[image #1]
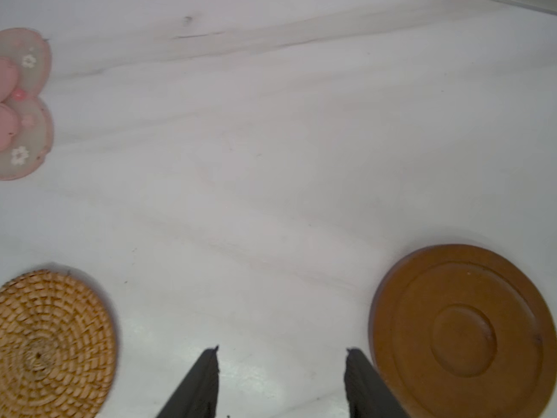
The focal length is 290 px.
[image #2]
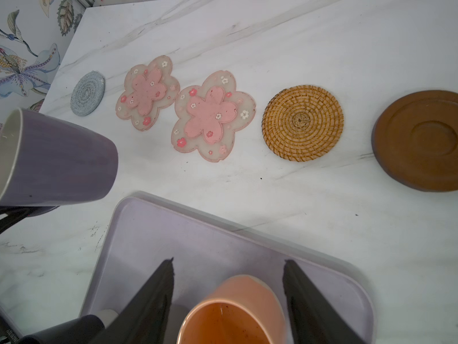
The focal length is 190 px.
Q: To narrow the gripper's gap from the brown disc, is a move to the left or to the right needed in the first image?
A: Right
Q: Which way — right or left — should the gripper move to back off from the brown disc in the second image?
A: Left
